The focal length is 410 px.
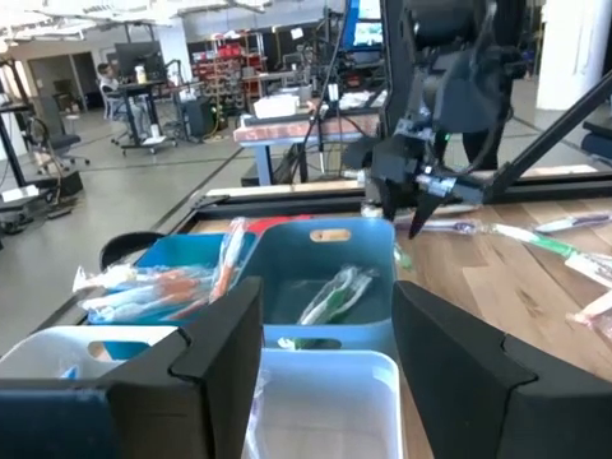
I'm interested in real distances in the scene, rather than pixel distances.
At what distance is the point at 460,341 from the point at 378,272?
410 mm

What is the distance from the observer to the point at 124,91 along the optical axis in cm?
487.2

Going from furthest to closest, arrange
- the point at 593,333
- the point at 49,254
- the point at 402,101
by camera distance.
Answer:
the point at 49,254
the point at 402,101
the point at 593,333

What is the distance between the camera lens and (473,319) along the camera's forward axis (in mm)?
82

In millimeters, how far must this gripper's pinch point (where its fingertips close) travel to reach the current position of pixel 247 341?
32

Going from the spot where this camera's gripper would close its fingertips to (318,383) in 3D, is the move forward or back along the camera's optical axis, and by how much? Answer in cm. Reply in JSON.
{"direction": "forward", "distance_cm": 18.6}

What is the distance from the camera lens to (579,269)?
0.46 metres

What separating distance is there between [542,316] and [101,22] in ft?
18.46

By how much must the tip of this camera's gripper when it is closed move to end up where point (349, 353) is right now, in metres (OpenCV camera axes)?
(0.024, 0.065, 0.173)

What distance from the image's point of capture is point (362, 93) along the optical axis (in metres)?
1.88

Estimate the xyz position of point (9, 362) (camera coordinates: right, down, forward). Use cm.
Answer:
(-21.5, 9.7, 28.8)

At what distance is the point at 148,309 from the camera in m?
0.38

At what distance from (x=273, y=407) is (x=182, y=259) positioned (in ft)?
0.82

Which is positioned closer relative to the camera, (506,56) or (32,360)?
(32,360)

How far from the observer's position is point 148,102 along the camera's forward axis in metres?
5.11

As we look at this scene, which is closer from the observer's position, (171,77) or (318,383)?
(318,383)

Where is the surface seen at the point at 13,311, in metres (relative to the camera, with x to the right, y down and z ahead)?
(-1.640, 0.461, 2.234)

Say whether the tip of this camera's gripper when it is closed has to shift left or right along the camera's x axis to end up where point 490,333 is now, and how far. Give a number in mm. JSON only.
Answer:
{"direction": "right", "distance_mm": 27}

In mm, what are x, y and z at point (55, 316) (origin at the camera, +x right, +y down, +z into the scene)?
(-1338, 467, 2141)

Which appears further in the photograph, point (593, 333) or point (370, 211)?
point (370, 211)

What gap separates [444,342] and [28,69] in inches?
233.26

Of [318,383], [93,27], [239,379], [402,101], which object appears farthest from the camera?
[93,27]

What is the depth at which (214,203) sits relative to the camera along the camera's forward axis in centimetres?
77.8

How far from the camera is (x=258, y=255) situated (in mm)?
431

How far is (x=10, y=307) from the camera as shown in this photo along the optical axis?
2.27 m

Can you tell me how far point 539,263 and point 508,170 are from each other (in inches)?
8.77

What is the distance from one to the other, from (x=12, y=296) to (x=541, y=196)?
9.149ft
